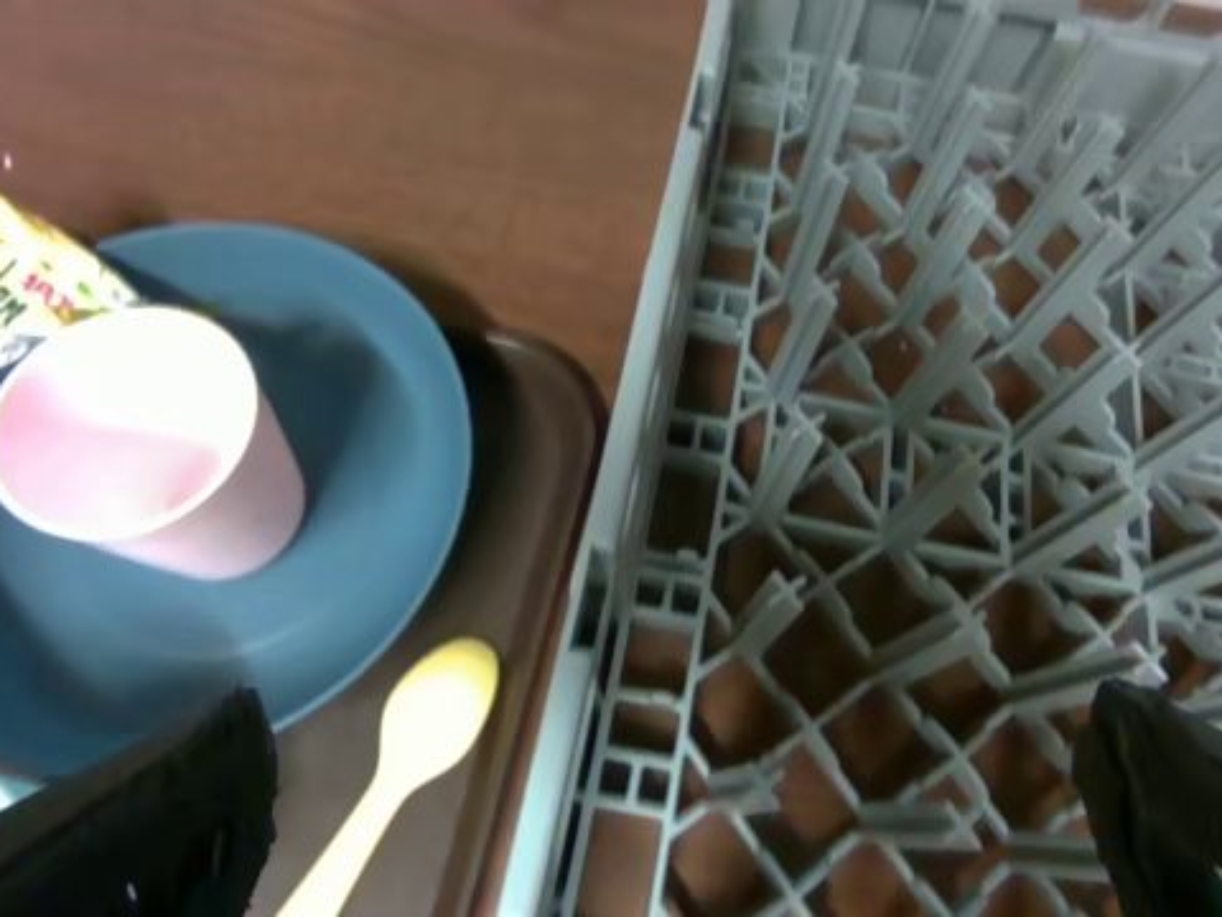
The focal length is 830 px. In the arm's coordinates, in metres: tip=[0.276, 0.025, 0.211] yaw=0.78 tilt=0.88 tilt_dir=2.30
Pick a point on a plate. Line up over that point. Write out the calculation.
Plate: at (49, 648)
Going straight down, the gripper lands at: (622, 821)
Error right in the picture ≈ -0.205 m
Error up in the picture ≈ 0.051 m
Picture right, in the arm's axes = (cos(yaw), sin(yaw)) = (cos(0.78), sin(0.78)) = (0.711, 0.703)
Picture up, in the arm's axes = (-sin(yaw), cos(yaw)) = (-0.703, 0.711)
Move = error right × picture right + error up × picture up = -0.205 × (0.711, 0.703) + 0.051 × (-0.703, 0.711) = (-0.182, -0.108) m
New position = tip + move = (0.276, 0.025) + (-0.182, -0.108) = (0.094, -0.083) m
Length of the move = √((-0.182)² + (-0.108)²) = 0.212 m
Already lined up (within 0.02 m)? 0.212 ≥ 0.02, so no
